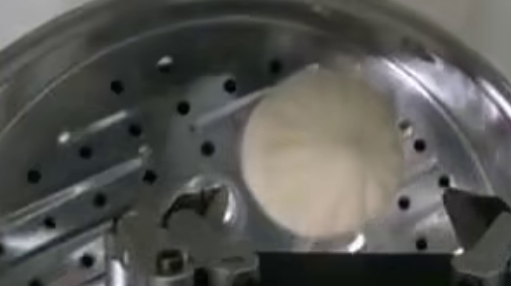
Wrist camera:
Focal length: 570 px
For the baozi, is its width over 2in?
Yes

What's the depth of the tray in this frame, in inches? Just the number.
10.4

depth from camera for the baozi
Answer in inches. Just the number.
9.6

